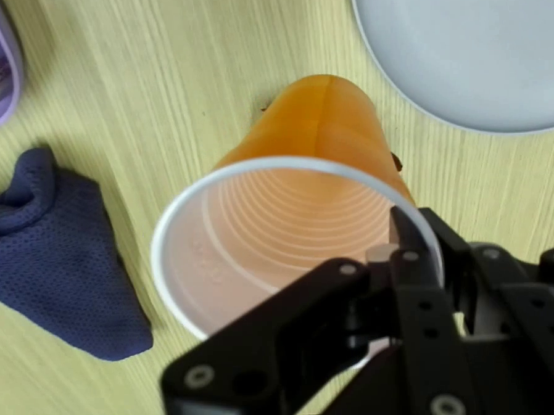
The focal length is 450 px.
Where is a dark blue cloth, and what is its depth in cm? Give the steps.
Pixel: (54, 261)
Endpoints: (21, 313), (103, 202)
Apparent size = √((103 − 21)² + (313 − 202)²) = 138 px
True size ≈ 12.2 cm
Depth = focal length × true size ÷ apparent size = 450 × 12.2 ÷ 138 = 39.8 cm
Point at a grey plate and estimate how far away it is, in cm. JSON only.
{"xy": [541, 45], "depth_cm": 32.9}
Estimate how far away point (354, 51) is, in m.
0.332
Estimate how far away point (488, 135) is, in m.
0.374
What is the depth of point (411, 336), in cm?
9.0
